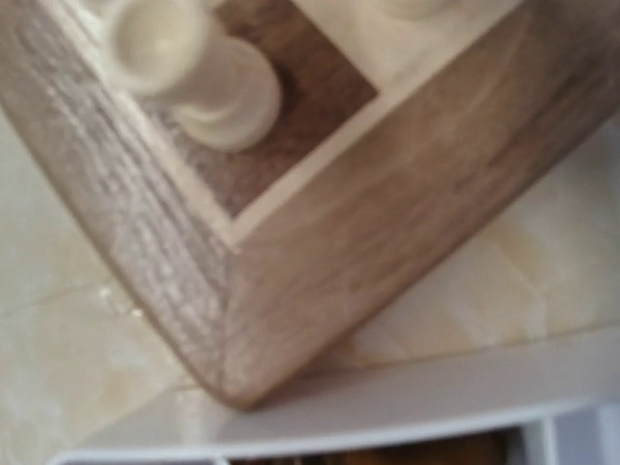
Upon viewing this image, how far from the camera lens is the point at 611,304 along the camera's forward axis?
3.53 inches

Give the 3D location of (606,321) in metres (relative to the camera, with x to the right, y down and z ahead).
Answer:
(0.061, 0.018, 0.090)

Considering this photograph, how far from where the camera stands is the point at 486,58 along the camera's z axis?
0.069 meters

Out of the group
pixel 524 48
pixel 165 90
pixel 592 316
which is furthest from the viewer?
pixel 592 316

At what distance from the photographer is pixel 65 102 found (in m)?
0.082

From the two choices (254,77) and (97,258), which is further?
(97,258)

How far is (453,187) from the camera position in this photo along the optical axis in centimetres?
7.0

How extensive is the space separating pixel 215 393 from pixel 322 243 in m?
0.032

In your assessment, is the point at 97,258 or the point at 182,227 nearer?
the point at 182,227

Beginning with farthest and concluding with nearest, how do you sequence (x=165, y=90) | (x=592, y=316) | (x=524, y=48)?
(x=592, y=316) → (x=524, y=48) → (x=165, y=90)

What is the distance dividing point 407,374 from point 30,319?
90mm

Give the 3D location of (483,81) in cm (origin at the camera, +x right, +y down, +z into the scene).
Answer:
(2.6, -2.2, 6.9)

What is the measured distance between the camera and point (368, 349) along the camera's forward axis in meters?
0.098

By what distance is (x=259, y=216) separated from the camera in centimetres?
7.5

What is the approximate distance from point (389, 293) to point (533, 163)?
0.029 m

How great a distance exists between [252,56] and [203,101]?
14 mm

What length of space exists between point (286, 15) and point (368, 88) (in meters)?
0.019

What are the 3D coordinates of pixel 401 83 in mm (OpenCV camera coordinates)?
(14, -22, 70)

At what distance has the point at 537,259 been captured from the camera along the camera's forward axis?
0.303 feet

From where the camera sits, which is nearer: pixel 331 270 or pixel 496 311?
pixel 331 270

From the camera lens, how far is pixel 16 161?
11.2 cm

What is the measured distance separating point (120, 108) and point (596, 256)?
0.308ft

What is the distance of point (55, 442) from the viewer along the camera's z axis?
11.2 cm
